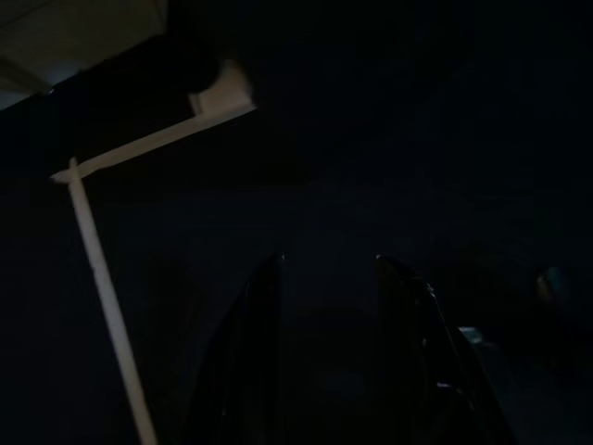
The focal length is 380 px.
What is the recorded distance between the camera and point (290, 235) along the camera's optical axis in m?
0.511

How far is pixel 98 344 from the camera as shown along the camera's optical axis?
0.542m

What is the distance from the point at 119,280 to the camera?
0.542m

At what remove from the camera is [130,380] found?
1.747 feet

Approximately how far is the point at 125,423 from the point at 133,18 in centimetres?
57.4

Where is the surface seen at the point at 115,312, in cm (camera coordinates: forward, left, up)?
(54.1, 26.7, -13.2)

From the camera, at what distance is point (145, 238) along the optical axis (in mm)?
539

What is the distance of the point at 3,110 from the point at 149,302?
0.397 metres

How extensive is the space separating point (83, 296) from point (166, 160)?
23.4 centimetres

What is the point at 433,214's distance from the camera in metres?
0.485

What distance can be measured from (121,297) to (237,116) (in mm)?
307

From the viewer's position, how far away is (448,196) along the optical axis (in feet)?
1.586

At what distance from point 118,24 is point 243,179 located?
0.284 metres

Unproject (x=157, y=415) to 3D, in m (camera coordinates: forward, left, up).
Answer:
(0.521, 0.199, -0.270)

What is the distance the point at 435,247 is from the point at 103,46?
55.3cm

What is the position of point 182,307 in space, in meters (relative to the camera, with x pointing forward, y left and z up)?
(0.522, 0.164, -0.119)

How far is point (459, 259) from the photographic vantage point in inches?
18.98

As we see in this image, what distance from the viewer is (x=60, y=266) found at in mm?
559
